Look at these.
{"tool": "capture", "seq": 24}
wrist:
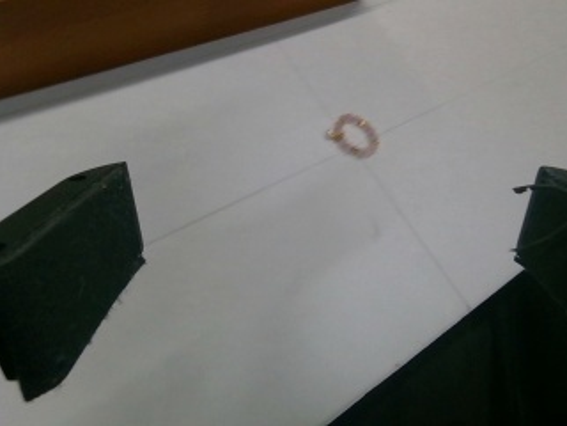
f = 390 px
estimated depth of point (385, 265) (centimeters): 19
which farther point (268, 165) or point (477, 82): point (477, 82)
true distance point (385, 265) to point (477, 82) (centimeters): 16
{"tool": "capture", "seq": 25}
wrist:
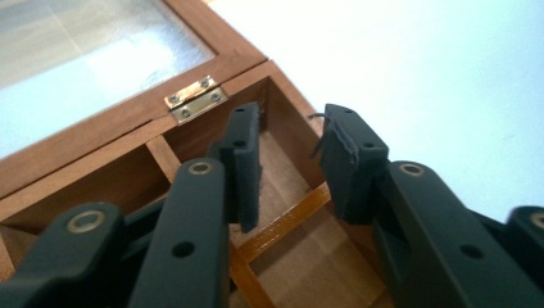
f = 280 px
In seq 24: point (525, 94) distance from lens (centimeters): 26
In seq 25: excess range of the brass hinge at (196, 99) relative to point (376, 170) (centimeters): 5
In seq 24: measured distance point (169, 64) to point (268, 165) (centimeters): 8
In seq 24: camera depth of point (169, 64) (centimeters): 22
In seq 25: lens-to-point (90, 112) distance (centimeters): 16
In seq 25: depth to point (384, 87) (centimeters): 20
